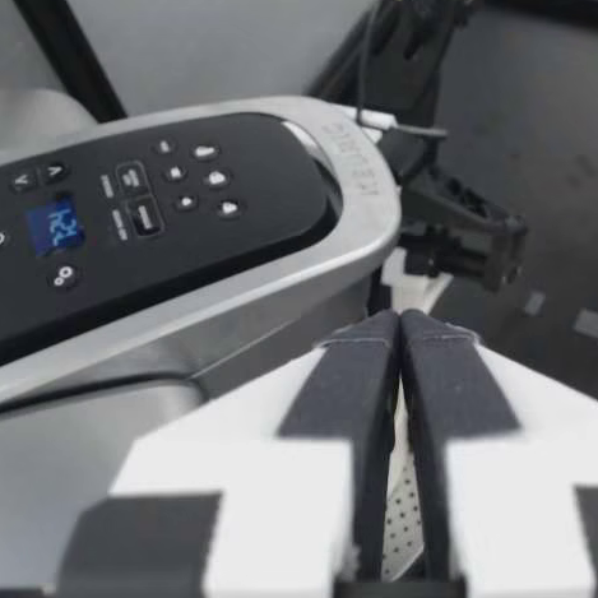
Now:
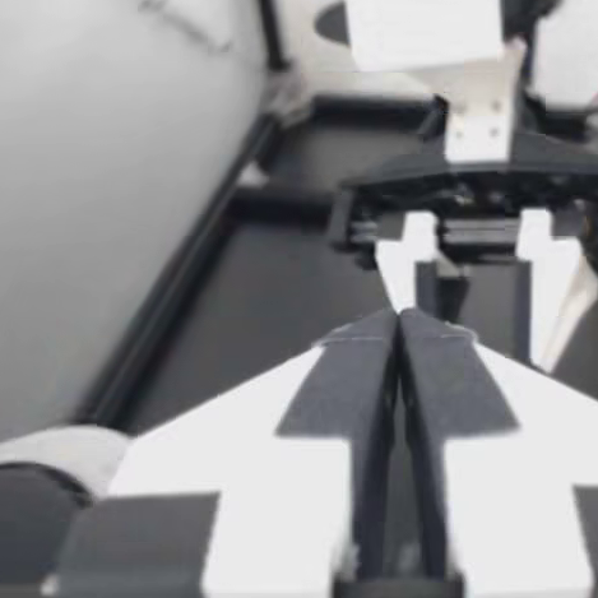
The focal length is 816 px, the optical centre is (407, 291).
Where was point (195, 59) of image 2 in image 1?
out of view
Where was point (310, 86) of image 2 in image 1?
out of view
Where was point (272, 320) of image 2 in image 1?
[441, 93]
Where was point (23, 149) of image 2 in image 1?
out of view
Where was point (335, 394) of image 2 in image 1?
on the gripper
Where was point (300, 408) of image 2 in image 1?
on the gripper
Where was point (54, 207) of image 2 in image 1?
out of view
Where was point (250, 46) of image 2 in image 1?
out of view
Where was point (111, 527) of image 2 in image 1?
on the gripper
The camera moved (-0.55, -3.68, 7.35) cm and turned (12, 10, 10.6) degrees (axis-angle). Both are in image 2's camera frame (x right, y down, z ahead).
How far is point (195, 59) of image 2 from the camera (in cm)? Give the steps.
Match in image 1: out of view, so can't triangulate
Estimated depth ≈ 64.7 cm
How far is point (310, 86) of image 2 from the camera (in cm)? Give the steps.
Match in image 1: out of view, so can't triangulate
Estimated depth ≈ 79.2 cm
